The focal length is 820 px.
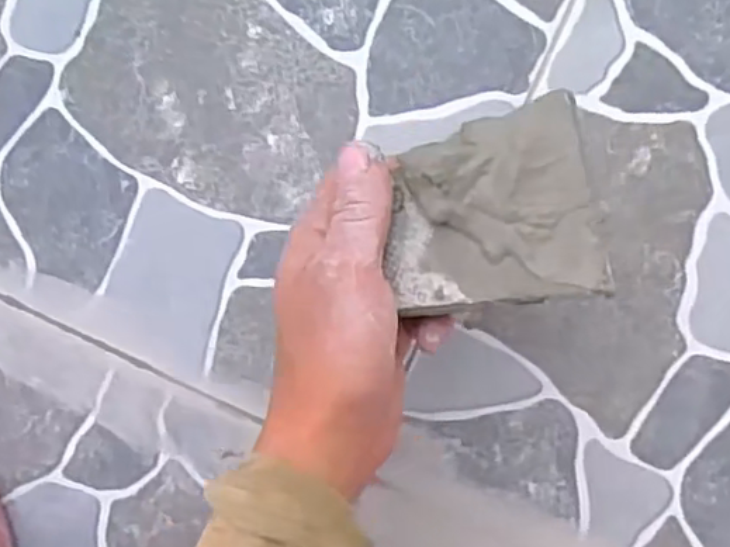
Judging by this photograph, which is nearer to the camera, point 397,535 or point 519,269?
point 519,269

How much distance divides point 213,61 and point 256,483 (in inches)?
9.64

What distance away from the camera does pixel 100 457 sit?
450 millimetres

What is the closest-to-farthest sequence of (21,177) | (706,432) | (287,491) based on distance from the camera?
1. (287,491)
2. (706,432)
3. (21,177)

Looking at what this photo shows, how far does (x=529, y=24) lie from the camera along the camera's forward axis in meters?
0.43

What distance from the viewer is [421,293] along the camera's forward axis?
330 millimetres

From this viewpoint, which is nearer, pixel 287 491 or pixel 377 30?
pixel 287 491

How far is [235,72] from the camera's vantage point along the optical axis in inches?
17.62

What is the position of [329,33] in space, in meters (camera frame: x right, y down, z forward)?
(-0.019, -0.128, 0.442)

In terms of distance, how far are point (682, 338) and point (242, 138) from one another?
0.25m

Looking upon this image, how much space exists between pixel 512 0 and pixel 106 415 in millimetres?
311

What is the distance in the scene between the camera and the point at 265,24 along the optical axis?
447 millimetres

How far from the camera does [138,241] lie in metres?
0.45

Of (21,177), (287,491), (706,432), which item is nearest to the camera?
(287,491)

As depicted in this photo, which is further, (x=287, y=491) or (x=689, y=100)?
(x=689, y=100)

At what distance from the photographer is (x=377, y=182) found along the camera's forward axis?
0.33 metres

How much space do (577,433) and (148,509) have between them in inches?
9.08

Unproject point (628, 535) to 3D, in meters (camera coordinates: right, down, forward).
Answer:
(0.133, 0.132, 0.413)

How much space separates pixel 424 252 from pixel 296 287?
0.06 m

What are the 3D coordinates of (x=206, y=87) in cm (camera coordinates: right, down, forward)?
(-8.6, -10.1, 45.0)

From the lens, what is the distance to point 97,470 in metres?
0.45

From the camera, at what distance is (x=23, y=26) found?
46.8 centimetres

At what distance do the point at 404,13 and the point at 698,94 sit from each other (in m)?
0.16
